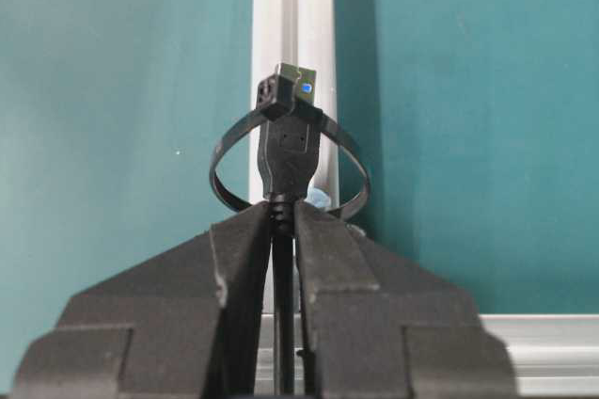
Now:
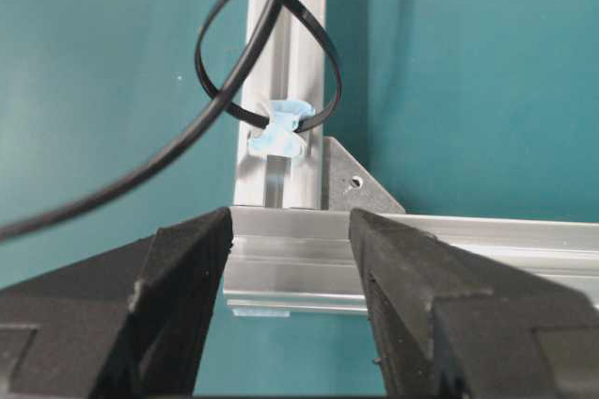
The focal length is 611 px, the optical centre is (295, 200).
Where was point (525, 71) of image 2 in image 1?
[545, 129]
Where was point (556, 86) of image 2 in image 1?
[578, 143]
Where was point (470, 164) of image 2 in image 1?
[494, 235]
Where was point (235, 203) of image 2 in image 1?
hidden
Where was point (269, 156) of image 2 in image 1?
hidden
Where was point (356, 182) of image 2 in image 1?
hidden
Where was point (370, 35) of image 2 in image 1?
[380, 96]
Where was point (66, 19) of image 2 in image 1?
[54, 93]
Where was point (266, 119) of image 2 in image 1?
hidden
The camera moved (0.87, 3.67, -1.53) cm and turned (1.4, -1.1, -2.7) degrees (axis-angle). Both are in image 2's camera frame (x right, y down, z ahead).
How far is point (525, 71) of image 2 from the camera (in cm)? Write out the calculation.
Match in image 1: (545, 129)
Lens distortion: small
Corrected for the turn = (545, 129) rotated by (-1.4, 1.1, 2.7) degrees = (561, 156)
Shift in y = 156 − 71 = 85 px
Pixels from centre = 156 − 200 = -44 px
Depth = (focal length × move down − pixels from centre × move ahead) ÷ shift = (611 × 3.67 − (-44) × (-1.53)) ÷ 85 = (2242.37 − 67.32) ÷ 85 = 2175.05 ÷ 85 = 25.6 cm
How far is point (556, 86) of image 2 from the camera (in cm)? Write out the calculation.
Match in image 1: (578, 143)
Lens distortion: small
Corrected for the turn = (578, 143) rotated by (-1.4, 1.1, 2.7) degrees = (594, 171)
Shift in y = 171 − 86 = 85 px
Pixels from centre = 171 − 200 = -29 px
Depth = (focal length × move down − pixels from centre × move ahead) ÷ shift = (611 × 3.67 − (-29) × (-1.53)) ÷ 85 = (2242.37 − 44.37) ÷ 85 = 2198 ÷ 85 = 25.9 cm
